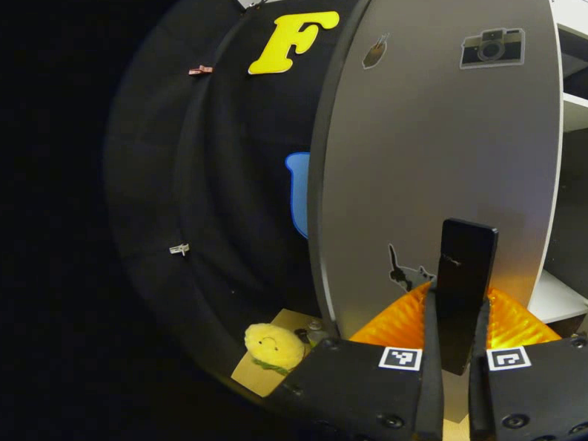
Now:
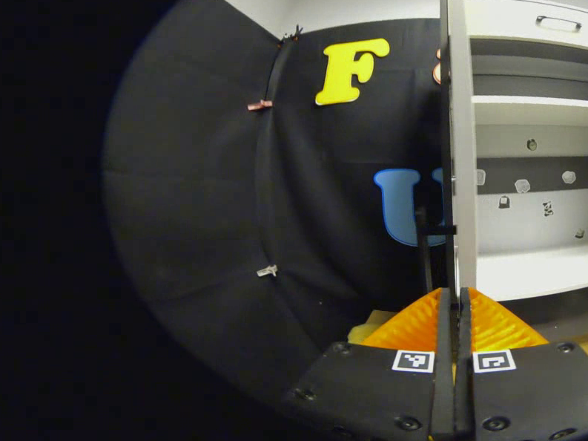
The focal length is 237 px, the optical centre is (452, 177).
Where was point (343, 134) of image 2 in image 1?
[265, 108]
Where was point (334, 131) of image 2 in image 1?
[256, 103]
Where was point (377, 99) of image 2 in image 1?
[307, 73]
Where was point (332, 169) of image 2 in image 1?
[247, 146]
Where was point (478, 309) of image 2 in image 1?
on the gripper
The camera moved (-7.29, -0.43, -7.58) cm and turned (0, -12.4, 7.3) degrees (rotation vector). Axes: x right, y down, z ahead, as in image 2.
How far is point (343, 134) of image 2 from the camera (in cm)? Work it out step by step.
Match in image 1: (265, 108)
Lens distortion: too large to triangulate
Depth by eye: about 55.6 cm
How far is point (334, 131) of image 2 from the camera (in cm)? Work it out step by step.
Match in image 1: (256, 103)
Lens distortion: too large to triangulate
Depth by eye: about 55.7 cm
